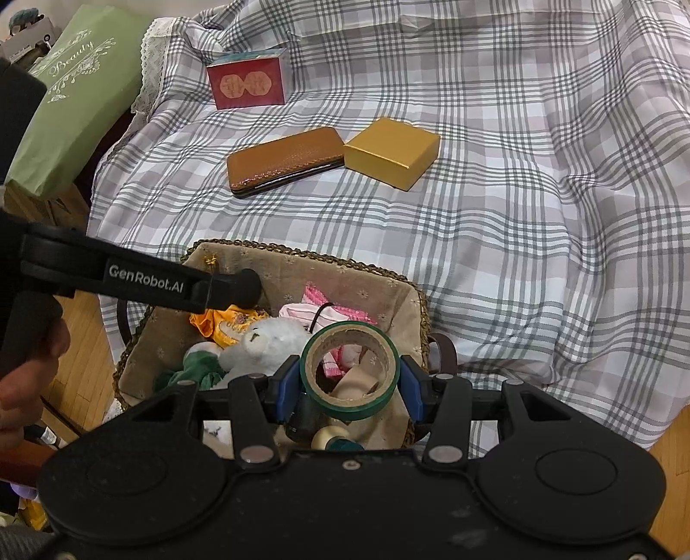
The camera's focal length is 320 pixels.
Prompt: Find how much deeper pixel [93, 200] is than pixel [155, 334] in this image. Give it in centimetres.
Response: About 13.2cm.

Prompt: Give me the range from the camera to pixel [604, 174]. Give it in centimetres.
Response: About 26.3cm.

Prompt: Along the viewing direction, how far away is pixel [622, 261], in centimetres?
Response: About 20.9cm.

